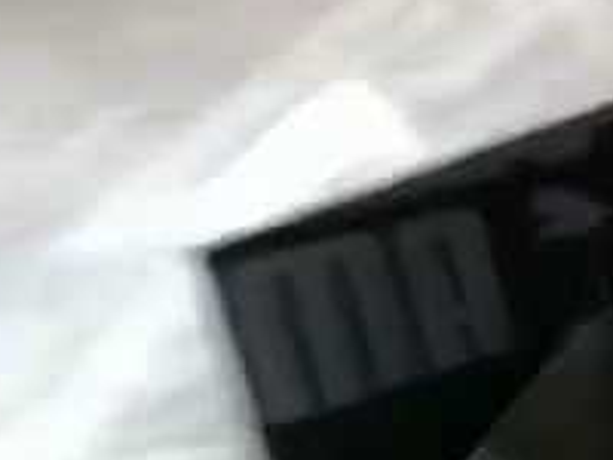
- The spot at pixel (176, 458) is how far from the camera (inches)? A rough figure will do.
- Looks like 7 inches.
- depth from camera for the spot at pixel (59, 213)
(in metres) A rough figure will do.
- 0.18 metres from the camera.
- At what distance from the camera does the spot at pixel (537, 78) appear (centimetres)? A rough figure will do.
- Around 18 centimetres.
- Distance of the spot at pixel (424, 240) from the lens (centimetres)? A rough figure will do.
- Looks like 16 centimetres.
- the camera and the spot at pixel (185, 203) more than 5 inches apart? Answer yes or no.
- yes
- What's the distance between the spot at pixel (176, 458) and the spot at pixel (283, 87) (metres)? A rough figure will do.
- 0.06 metres
